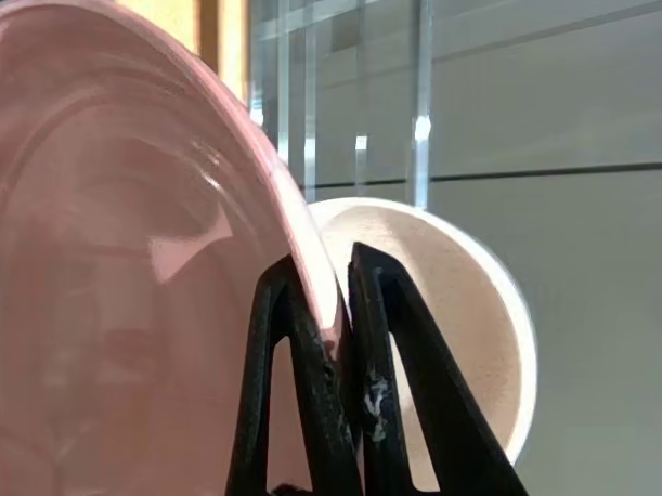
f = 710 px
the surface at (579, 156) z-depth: 333 mm.
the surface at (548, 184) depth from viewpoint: 347 mm.
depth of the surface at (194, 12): 228 mm.
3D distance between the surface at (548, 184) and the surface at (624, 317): 72 mm.
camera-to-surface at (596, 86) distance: 325 mm.
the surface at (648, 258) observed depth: 310 mm.
